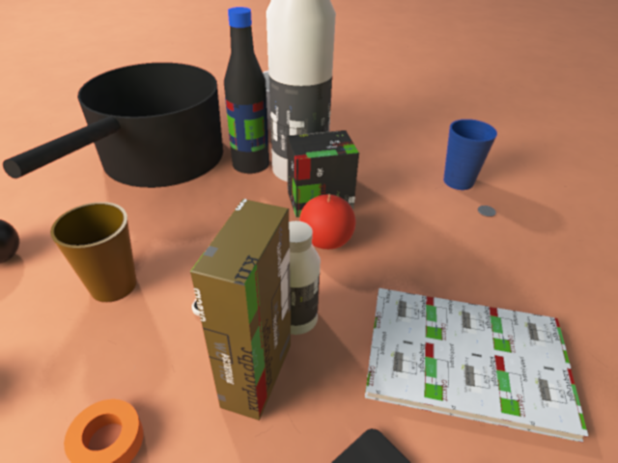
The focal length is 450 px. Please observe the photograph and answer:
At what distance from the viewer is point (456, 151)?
648mm

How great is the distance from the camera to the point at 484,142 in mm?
623

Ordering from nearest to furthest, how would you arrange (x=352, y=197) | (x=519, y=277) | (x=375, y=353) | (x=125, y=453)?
(x=125, y=453) < (x=375, y=353) < (x=519, y=277) < (x=352, y=197)

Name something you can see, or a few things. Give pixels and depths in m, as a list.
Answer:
- cup (466,151): 0.637 m
- box (246,305): 0.303 m

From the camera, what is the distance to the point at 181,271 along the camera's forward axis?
1.797 ft

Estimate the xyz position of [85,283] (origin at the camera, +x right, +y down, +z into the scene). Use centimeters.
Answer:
(-24.0, 5.5, 48.6)

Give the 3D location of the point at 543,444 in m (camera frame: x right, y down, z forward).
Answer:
(0.206, 0.187, 0.398)

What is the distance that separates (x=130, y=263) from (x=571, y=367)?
1.557 feet

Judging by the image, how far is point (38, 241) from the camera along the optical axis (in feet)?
1.91

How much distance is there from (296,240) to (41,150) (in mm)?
307

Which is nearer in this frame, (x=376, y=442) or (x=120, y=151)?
(x=376, y=442)

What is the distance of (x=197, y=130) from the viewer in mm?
654

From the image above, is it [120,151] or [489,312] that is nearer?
[489,312]

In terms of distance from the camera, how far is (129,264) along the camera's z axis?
1.635 feet

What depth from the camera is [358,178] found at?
70.5cm

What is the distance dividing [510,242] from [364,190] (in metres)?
0.21

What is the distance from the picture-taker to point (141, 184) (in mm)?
673

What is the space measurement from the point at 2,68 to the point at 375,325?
3.390ft
